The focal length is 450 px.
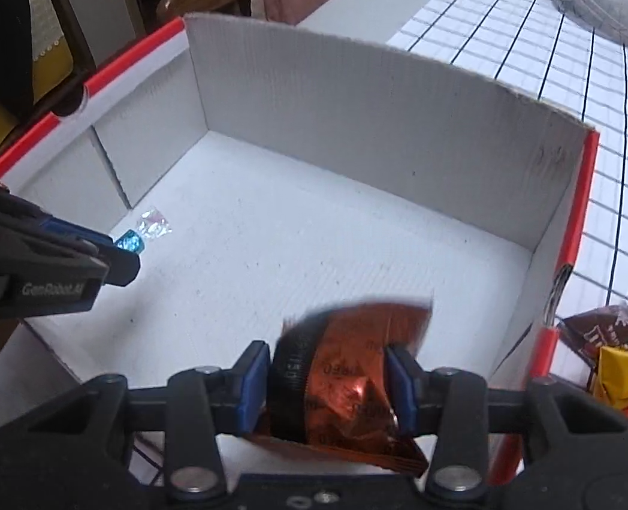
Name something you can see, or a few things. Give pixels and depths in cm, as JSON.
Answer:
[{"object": "orange-red foil snack packet", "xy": [342, 377], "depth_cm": 13.0}]

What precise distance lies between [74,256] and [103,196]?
168 mm

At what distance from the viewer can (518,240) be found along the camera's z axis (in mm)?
272

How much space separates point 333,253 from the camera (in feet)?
0.926

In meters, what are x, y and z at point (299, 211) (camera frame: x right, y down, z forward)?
(-0.010, -0.029, 0.304)

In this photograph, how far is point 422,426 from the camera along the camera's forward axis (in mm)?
95

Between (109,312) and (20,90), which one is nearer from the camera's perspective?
(109,312)

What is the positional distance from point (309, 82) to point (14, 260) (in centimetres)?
21.9

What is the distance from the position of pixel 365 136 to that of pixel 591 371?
204mm

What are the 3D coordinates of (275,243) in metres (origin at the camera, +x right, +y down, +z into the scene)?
(-0.025, -0.008, 0.291)

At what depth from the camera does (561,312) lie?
24.8 centimetres

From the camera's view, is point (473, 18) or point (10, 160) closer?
point (10, 160)

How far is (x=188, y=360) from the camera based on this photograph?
246mm

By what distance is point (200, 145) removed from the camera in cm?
35.0

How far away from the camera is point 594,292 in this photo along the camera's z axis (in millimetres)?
253

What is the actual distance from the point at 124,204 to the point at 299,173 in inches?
5.21

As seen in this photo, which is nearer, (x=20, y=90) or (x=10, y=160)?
(x=10, y=160)

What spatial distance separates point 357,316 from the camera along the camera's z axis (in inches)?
5.63
